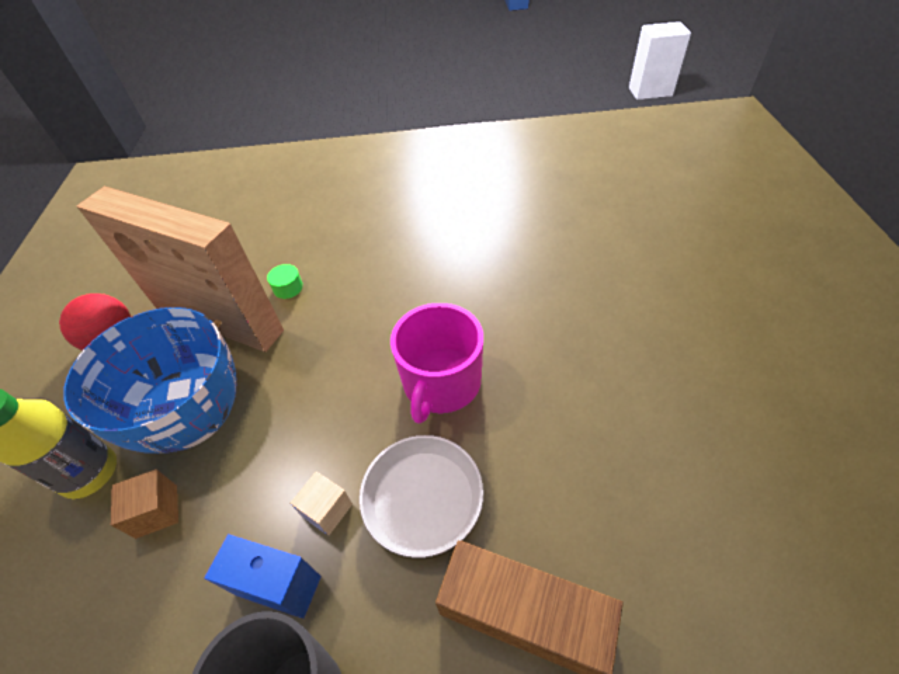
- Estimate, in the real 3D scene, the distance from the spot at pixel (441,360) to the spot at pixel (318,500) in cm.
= 19.2
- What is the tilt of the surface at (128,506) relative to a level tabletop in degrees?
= 0
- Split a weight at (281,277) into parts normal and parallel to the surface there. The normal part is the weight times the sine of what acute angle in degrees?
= 89
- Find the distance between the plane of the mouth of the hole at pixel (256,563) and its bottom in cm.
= 0.3
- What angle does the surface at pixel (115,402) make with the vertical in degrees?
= 20
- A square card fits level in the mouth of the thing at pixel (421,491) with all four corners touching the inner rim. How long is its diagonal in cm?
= 10.2
